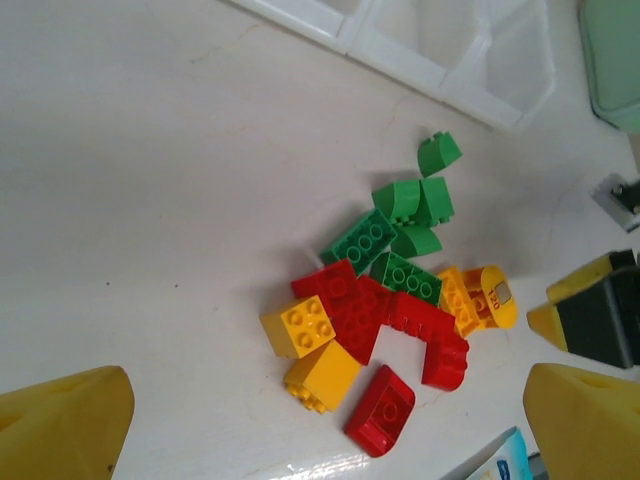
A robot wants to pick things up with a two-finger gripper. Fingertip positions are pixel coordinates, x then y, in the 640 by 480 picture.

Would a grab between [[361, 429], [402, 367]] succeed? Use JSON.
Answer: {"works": false, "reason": "finger_hits_object"}

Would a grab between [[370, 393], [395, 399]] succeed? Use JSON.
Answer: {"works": false, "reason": "too_narrow"}

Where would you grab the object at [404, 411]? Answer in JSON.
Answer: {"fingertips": [[343, 389], [391, 456]]}

